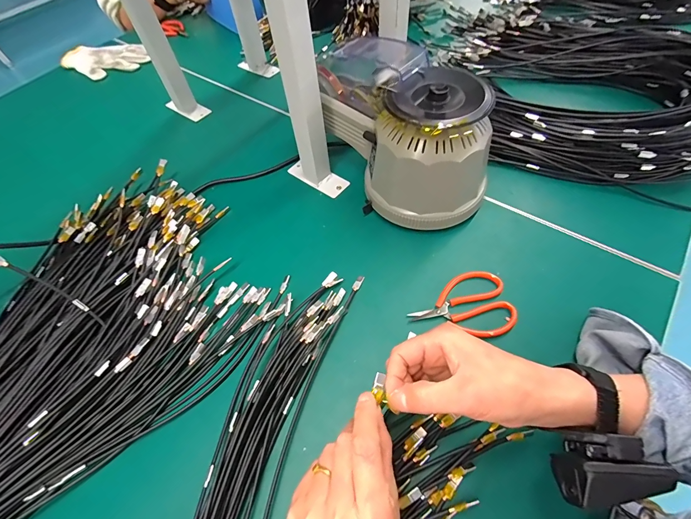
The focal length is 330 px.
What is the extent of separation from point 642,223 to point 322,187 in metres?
0.436

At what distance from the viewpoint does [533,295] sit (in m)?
0.388

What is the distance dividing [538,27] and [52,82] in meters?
1.040

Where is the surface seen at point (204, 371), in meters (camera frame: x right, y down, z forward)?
(-0.153, 0.121, 0.359)

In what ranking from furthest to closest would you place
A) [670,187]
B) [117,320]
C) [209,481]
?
[670,187] → [117,320] → [209,481]

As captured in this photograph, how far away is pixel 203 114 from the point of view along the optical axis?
63.0 cm

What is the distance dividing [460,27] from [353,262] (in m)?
0.667

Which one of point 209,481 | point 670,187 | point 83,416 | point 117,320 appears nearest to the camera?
point 209,481

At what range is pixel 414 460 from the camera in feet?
0.956

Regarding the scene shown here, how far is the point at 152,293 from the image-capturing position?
1.310 ft

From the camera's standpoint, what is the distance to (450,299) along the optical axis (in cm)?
38.0

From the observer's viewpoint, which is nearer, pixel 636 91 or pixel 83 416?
pixel 83 416

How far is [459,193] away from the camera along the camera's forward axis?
15.65 inches

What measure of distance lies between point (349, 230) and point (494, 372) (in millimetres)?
275

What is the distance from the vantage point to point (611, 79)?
0.589m

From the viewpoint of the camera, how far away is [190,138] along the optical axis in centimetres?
64.0

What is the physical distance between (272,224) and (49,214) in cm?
40.2

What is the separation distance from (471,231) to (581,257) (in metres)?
0.130

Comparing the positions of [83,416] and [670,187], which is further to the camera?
[670,187]

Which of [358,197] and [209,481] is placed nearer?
[209,481]

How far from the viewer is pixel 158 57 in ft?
1.834

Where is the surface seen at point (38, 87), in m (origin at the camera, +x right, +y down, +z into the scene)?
(-0.669, -0.375, 0.722)

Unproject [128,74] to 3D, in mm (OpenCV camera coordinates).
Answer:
(-481, -410, 737)
